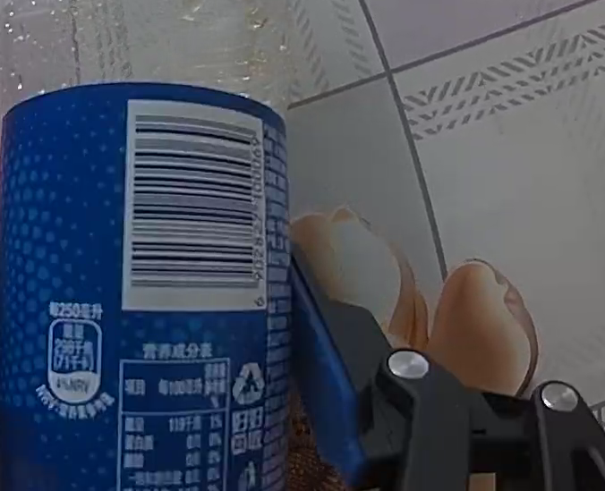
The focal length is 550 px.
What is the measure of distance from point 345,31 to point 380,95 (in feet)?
0.072

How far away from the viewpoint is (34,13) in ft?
0.294

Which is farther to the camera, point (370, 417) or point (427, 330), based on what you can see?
point (427, 330)

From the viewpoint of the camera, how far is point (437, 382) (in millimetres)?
86

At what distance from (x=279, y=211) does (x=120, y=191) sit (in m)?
0.031

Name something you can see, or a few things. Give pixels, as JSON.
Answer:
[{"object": "empty clear Pepsi bottle", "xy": [134, 35]}]

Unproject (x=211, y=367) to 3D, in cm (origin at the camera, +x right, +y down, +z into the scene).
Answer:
(-1.4, 2.0, 8.7)

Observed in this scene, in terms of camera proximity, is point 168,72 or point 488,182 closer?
point 168,72

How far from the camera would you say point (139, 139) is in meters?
0.083

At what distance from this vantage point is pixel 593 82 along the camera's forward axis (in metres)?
0.129

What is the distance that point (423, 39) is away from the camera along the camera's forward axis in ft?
0.466

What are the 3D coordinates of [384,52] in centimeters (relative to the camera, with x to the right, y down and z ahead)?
(2.4, -5.1, 14.4)

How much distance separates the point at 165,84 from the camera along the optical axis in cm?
8.6

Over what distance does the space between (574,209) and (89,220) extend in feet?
0.370

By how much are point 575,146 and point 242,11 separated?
0.299 feet

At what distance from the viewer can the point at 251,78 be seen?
3.93 inches

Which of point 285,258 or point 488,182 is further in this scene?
point 488,182

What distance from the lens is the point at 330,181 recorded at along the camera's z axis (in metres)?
0.145
